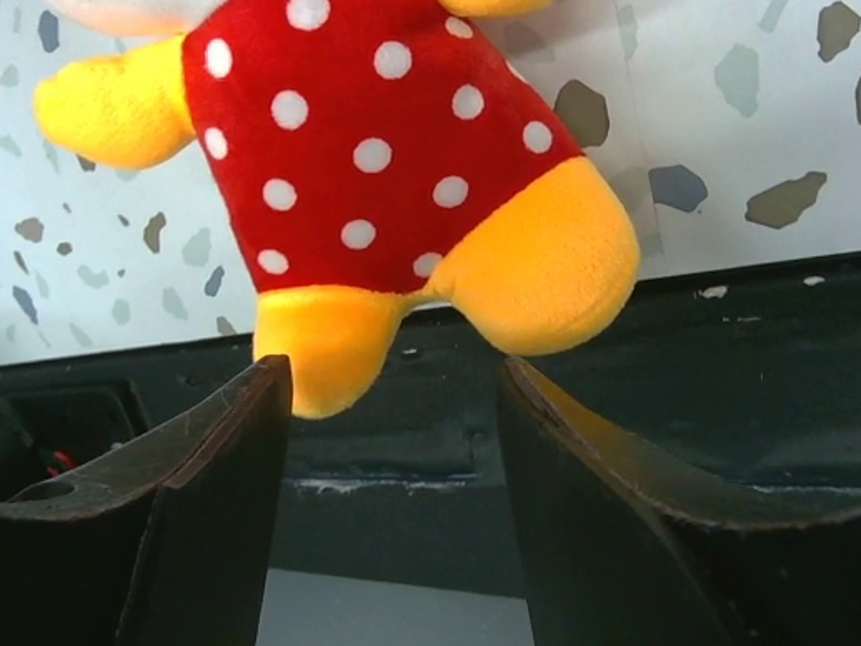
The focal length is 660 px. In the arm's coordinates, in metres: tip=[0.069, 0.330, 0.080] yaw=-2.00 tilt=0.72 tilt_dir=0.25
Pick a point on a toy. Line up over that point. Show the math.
Toy: at (397, 175)
Spot straight below the gripper: (500, 285)
Gap right in the picture ~ -0.003 m
Gap up in the picture ~ 0.043 m
Picture right, in the arm's axes = (cos(yaw), sin(yaw)) = (cos(-2.00), sin(-2.00)) = (-0.416, -0.909)
Picture up, in the arm's axes = (-sin(yaw), cos(yaw)) = (0.909, -0.416)
Move = gap right * picture right + gap up * picture up = -0.003 * (-0.416, -0.909) + 0.043 * (0.909, -0.416) = (0.040, -0.015) m
Target = tip + move = (0.069, 0.330) + (0.040, -0.015) = (0.109, 0.315) m
Distance to move = sqrt(0.040**2 + (-0.015)**2) = 0.043 m
Lined up before the move (within 0.02 m)? 0.043 >= 0.02, so no
